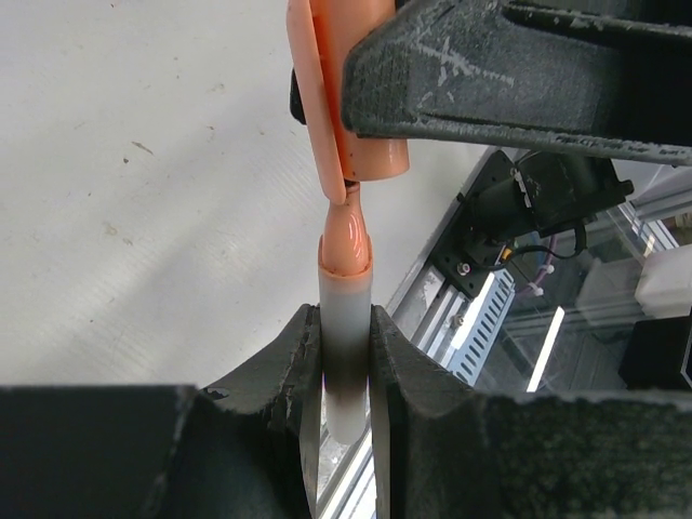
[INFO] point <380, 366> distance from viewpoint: 0.096 m
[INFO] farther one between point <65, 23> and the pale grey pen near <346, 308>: point <65, 23>
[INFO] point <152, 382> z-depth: 0.279 m
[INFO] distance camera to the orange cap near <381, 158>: 0.085 m
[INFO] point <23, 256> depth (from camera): 0.258 m
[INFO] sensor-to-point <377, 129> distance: 0.077 m
